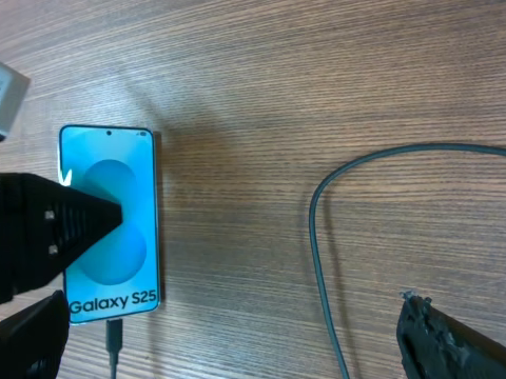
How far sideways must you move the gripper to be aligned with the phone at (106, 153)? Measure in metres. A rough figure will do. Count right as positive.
-0.09
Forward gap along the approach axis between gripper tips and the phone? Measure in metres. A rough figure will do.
0.16
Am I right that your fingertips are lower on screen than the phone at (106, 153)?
yes
